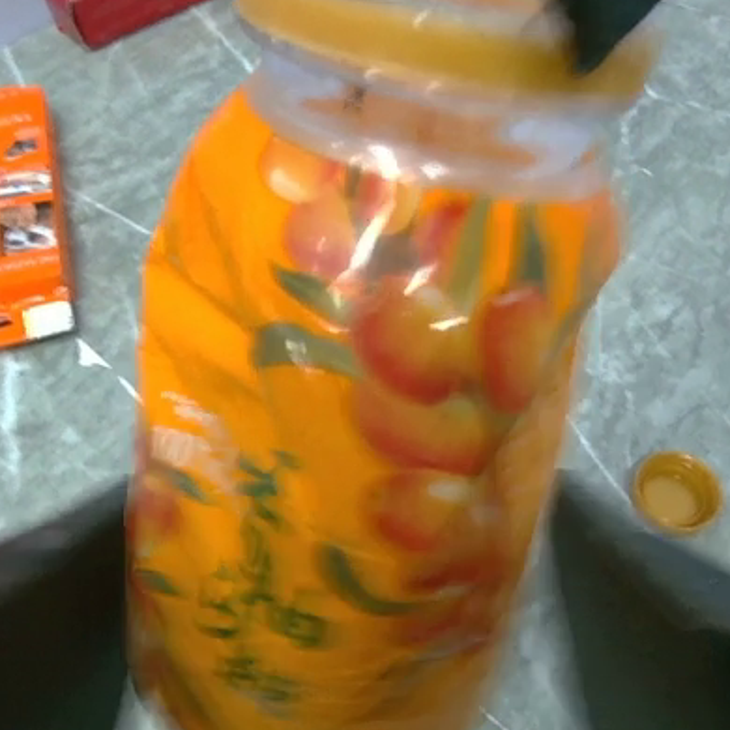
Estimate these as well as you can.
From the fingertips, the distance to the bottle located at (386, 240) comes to 9 centimeters.
